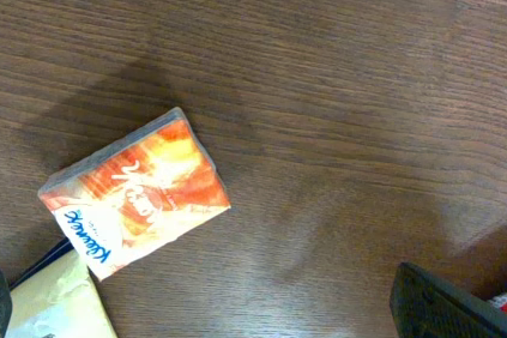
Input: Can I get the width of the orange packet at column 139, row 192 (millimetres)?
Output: Somewhere near 73 millimetres.
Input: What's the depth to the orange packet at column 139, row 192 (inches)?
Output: Maybe 6.8 inches.
